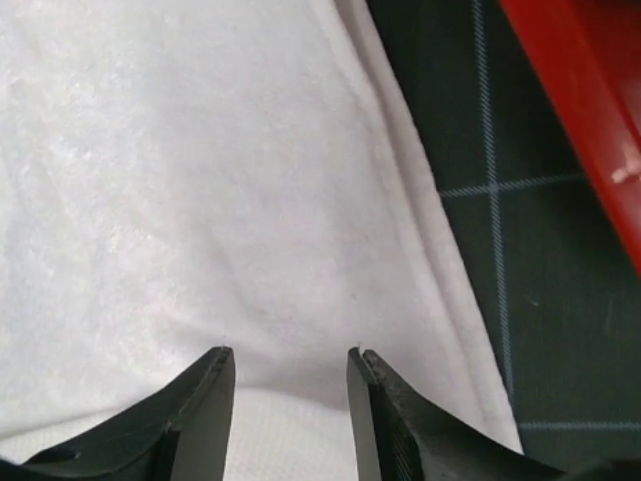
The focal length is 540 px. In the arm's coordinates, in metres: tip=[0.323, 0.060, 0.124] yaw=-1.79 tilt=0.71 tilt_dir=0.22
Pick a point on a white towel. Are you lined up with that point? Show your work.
White towel: at (129, 165)
Spot straight below the gripper: (372, 281)
Gap right in the image ≈ -0.117 m
Gap up in the image ≈ 0.050 m
Image right, in the arm's axes = (cos(yaw), sin(yaw)) = (cos(-1.79), sin(-1.79)) = (-0.217, -0.976)
Image up, in the arm's axes = (-sin(yaw), cos(yaw)) = (0.976, -0.217)
Move = gap right × image right + gap up × image up = -0.117 × (-0.217, -0.976) + 0.050 × (0.976, -0.217) = (0.074, 0.103) m
Goal = tip + move = (0.323, 0.060) + (0.074, 0.103) = (0.397, 0.163) m
Distance to move = √(0.074² + 0.103²) = 0.127 m
Lined up (within 0.02 m)? 0.127 ≥ 0.02, so no
